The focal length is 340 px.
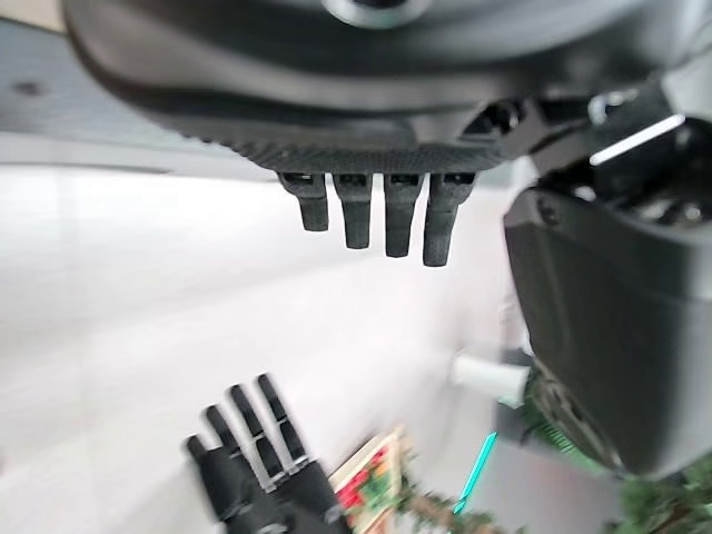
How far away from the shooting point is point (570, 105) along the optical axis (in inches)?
2.07

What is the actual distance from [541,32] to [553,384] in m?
0.078

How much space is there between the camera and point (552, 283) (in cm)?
6.9

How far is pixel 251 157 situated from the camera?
0.242 feet

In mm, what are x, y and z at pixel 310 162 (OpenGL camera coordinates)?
(-14, 26, -77)

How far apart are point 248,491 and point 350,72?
0.226 meters

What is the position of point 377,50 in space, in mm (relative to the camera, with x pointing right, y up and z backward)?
(1, 29, -44)

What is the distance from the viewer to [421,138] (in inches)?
2.52

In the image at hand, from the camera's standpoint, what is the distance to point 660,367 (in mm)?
59

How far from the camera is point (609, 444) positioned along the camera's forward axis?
0.078 meters

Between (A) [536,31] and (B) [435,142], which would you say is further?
(B) [435,142]

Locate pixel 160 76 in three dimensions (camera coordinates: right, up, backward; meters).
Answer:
(-0.029, 0.028, -0.047)

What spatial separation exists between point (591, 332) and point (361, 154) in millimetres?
58

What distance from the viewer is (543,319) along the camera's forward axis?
0.245ft

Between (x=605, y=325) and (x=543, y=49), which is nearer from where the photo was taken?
(x=543, y=49)

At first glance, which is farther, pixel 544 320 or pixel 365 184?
pixel 365 184

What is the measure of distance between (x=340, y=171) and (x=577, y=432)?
0.298 ft

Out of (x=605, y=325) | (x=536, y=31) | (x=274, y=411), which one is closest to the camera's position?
(x=536, y=31)

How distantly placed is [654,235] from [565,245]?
0.014 metres

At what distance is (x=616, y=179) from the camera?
0.188ft

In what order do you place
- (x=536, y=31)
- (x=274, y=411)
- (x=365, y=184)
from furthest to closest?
(x=274, y=411)
(x=365, y=184)
(x=536, y=31)

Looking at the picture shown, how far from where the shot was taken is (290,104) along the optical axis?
0.171ft

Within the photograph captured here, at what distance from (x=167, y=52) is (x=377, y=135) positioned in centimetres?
3.3
